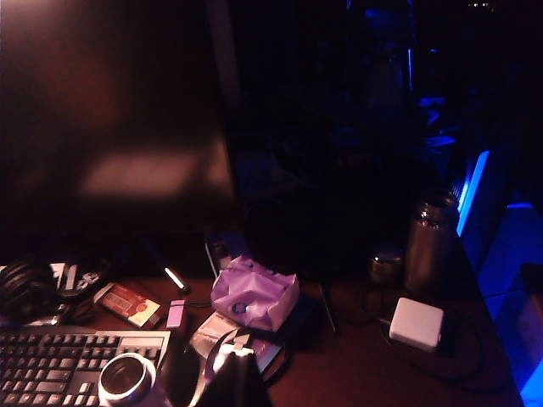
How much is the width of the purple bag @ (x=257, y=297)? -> 14.9 cm
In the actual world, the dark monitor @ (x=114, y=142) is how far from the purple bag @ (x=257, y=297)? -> 35.2 cm
